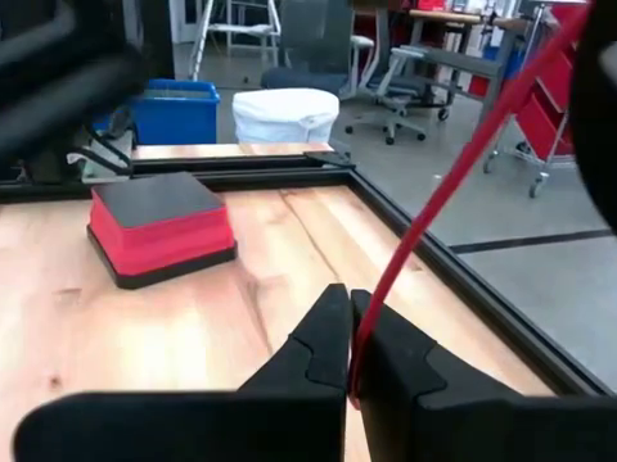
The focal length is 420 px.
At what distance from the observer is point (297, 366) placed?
6.4 cm

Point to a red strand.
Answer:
(463, 173)

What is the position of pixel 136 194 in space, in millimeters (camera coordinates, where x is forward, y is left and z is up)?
(381, 157, 33)

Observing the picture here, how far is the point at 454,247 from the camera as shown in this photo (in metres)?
1.980

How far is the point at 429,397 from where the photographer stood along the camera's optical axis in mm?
57

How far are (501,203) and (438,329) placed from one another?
95.50 inches

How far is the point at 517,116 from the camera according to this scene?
2.847 meters

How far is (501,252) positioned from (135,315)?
1.981 meters

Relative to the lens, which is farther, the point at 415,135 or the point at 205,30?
the point at 205,30

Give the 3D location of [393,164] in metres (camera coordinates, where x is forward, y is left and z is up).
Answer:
(2.901, -0.598, 0.461)

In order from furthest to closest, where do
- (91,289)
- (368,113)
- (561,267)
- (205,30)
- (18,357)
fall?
(205,30) → (368,113) → (561,267) → (91,289) → (18,357)

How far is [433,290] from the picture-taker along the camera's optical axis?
1.261 ft

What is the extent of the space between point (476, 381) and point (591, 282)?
7.056 ft

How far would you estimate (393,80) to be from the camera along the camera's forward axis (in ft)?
10.897

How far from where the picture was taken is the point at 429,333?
0.333m

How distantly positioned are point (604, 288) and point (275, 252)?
6.318 ft

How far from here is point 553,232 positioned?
2.215 m

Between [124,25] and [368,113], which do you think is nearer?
[124,25]
